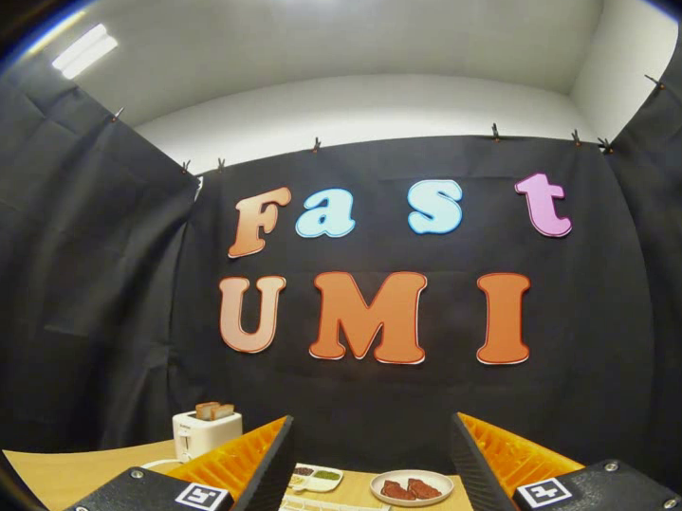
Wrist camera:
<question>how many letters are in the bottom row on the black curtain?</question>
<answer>three letters</answer>
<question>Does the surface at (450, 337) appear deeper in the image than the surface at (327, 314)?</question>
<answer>No.</answer>
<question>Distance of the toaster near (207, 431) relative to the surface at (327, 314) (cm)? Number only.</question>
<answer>52.7</answer>
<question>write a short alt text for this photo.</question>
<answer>a wide-angle view between two orange gripper fingers, with colorful letters on a black curtain and food and a toaster on a table below.</answer>
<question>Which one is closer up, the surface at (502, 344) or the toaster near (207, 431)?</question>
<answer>toaster near (207, 431)</answer>
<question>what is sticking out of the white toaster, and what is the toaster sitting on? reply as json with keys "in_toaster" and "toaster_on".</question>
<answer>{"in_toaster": "bread slices", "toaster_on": "table"}</answer>
